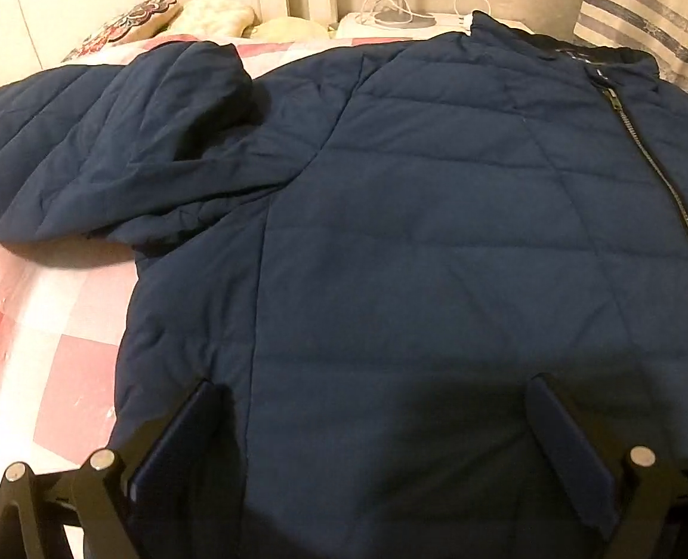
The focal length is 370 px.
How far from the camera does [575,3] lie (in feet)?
2.224

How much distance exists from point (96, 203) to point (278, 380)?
0.412ft

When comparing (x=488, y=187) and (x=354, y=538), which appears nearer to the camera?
(x=354, y=538)

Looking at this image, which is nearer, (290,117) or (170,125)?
(170,125)

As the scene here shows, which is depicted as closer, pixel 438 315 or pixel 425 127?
pixel 438 315

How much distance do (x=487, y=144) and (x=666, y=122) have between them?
0.179m

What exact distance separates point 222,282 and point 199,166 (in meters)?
0.062

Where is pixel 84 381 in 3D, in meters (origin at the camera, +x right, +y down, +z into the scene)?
(-0.116, 0.045, 0.130)

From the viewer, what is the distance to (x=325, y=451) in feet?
0.315

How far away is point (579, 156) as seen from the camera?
15.9cm

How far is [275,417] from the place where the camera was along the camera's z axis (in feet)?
0.339

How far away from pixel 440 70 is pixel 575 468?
0.231m

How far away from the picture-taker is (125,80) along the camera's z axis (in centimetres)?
18.8

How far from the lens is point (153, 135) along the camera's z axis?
0.155 m

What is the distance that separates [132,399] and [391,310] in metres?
0.095

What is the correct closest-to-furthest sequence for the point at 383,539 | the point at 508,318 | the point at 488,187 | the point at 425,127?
the point at 383,539 < the point at 508,318 < the point at 488,187 < the point at 425,127

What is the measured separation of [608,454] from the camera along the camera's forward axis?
0.197 ft

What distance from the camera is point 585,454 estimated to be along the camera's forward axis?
0.065m

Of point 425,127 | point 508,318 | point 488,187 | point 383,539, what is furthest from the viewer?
point 425,127

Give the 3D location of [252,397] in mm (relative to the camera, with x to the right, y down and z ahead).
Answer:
(-28, 36, 107)

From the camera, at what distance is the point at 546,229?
5.22 inches

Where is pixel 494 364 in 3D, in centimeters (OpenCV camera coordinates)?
(4.6, 2.6, 10.5)

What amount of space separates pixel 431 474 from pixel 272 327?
0.067m
